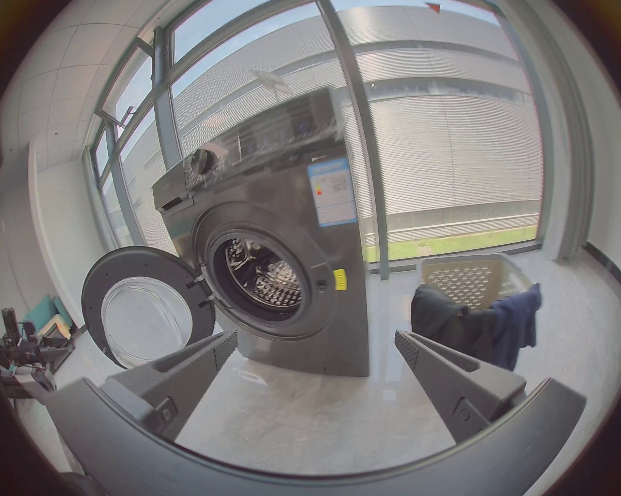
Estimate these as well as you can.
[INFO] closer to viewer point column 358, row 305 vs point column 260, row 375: point column 358, row 305
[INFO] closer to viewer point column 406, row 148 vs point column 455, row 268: point column 455, row 268
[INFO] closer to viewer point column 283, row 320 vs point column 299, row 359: point column 283, row 320
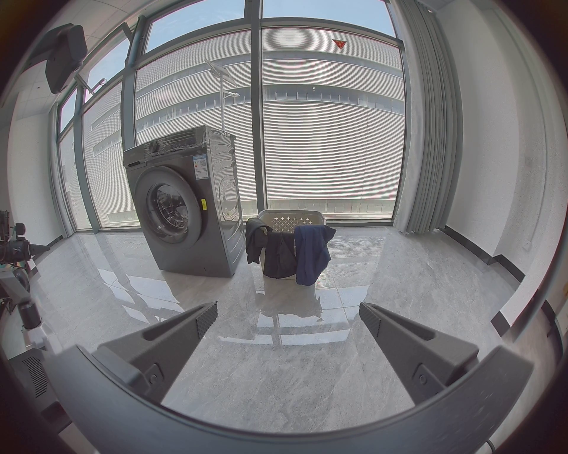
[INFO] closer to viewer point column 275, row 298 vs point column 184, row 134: point column 184, row 134
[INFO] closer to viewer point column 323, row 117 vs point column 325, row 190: point column 323, row 117
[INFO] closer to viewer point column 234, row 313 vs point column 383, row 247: point column 234, row 313
